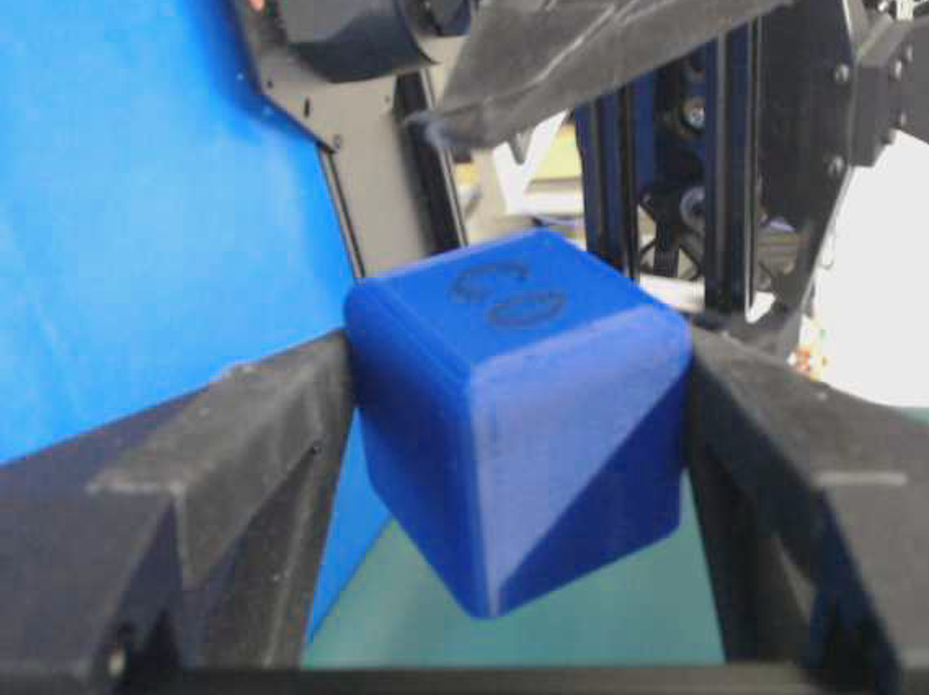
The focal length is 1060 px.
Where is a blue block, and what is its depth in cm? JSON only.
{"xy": [520, 376], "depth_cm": 13.9}
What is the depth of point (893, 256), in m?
2.55
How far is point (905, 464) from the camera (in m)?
0.10
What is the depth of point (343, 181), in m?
0.68
